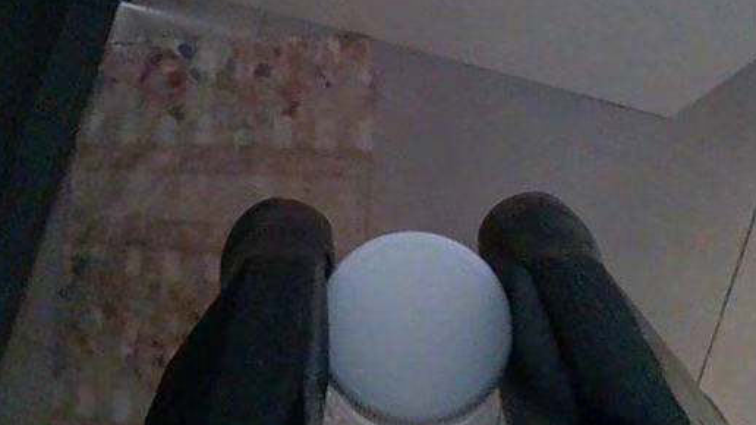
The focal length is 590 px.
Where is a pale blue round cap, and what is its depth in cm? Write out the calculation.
Pixel: (418, 331)
Edge pixels: (419, 232), (419, 424)
Size in the image = 424 - 232 = 192 px
Actual size: about 2.6 cm
Depth = focal length * actual size / size in the image = 590 * 2.6 / 192 = 8.0 cm
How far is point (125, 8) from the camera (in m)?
0.764
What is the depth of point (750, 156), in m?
0.603
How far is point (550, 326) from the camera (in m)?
0.068
